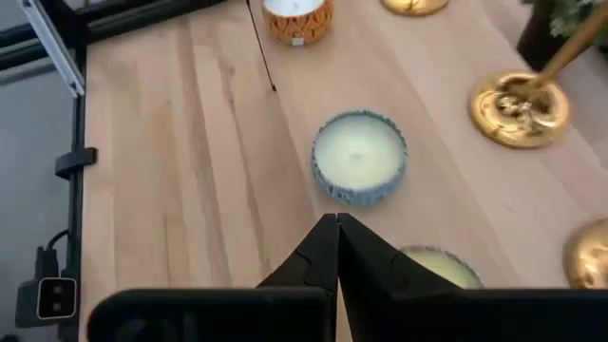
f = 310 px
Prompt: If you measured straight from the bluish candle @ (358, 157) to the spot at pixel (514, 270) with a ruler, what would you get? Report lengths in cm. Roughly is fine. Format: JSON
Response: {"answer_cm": 12}

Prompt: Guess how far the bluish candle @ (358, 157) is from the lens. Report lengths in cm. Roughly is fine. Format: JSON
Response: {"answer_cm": 20}

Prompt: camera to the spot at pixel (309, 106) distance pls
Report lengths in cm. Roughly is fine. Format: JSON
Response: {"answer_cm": 26}

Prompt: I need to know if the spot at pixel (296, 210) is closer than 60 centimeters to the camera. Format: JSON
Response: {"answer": true}

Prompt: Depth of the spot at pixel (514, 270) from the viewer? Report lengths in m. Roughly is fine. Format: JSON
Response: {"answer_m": 0.19}

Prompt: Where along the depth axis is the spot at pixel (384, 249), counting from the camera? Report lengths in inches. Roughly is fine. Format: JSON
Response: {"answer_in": 3}

